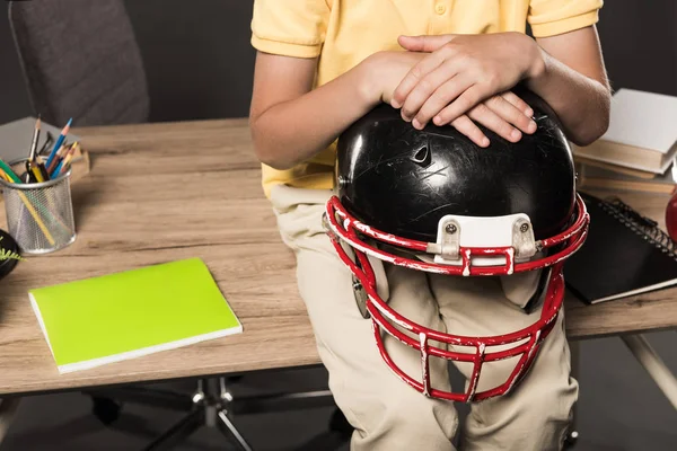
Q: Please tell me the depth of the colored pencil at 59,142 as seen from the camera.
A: 1.62 m
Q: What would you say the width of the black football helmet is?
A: 0.26 m
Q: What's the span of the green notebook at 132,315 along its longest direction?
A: 0.20 m
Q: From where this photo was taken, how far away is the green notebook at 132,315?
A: 1.47 m
